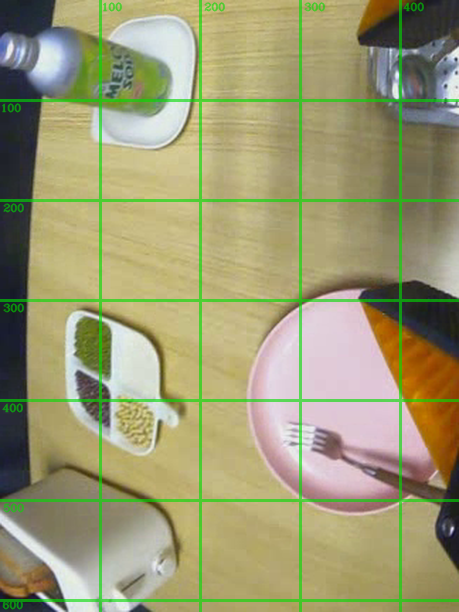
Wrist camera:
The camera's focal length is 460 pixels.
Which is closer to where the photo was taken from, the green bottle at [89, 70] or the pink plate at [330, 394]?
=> green bottle
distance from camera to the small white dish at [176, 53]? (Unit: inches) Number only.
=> 15.1
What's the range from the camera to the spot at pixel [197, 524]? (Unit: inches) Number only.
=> 19.6
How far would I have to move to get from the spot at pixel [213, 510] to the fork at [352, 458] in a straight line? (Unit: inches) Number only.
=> 7.6
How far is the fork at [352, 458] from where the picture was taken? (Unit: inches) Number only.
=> 14.8
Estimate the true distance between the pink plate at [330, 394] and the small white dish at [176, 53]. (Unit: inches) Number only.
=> 13.6
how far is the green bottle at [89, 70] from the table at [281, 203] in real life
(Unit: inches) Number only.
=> 8.1
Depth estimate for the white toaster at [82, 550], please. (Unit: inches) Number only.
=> 16.5
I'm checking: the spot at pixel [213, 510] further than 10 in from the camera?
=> Yes.
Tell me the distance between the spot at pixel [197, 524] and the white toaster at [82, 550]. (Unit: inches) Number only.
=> 5.8
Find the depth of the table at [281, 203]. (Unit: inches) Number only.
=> 14.6
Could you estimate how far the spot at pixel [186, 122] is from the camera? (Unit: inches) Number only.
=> 15.9
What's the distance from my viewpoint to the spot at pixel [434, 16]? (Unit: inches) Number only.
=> 3.7
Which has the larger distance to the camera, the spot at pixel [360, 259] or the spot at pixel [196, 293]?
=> spot at pixel [196, 293]
